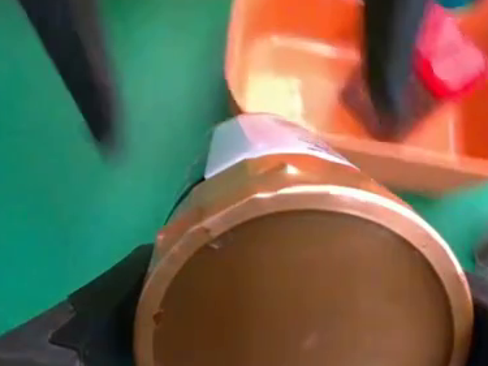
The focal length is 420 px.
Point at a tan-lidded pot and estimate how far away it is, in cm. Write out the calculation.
Location: (303, 327)
Opposite edges: (143, 287), (467, 287)
Apparent span = 467 - 143 = 324 px
Actual span ~ 5.4 cm
Distance from the camera = focal length * actual span / apparent span = 420 * 5.4 / 324 = 7.0 cm
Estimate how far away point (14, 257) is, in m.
0.26
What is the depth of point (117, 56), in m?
0.33
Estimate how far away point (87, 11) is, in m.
0.10
